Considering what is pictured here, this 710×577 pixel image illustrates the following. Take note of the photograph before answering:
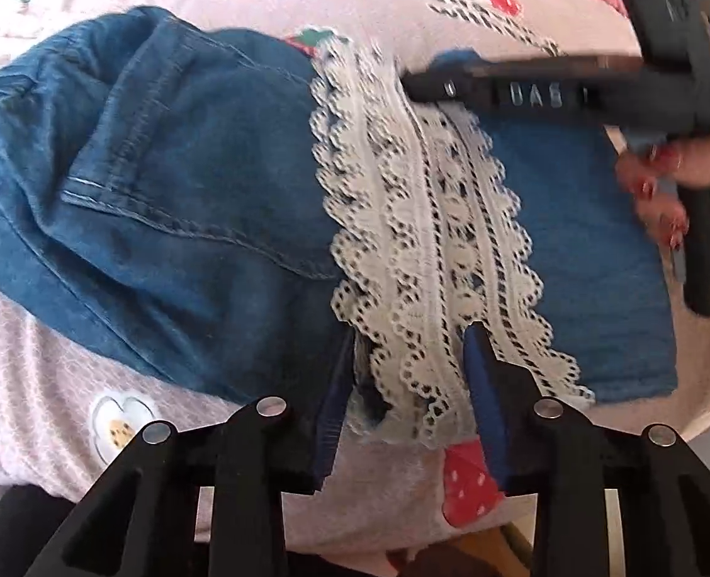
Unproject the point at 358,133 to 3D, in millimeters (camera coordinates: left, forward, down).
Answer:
(0, 151, -64)

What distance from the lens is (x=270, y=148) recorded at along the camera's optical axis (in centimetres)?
13.8

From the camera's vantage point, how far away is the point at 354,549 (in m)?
0.129

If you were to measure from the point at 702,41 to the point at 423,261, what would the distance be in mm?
123

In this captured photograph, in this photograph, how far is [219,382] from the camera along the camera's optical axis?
10.1 cm

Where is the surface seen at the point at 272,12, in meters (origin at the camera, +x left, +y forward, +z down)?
(0.063, 0.213, -0.185)

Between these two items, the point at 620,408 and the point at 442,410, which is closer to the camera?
the point at 442,410

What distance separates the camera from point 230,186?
0.121 meters

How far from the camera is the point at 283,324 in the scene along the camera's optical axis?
0.114 meters

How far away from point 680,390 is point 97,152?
30.2cm

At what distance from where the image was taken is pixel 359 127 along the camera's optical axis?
152mm

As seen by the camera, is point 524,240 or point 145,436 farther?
point 524,240

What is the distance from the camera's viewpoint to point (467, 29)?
10.17 inches

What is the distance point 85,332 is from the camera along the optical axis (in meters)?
0.103

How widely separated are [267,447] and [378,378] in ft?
0.167

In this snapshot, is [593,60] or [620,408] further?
[620,408]

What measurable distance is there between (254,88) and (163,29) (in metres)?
0.048

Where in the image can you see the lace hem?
(439,243)
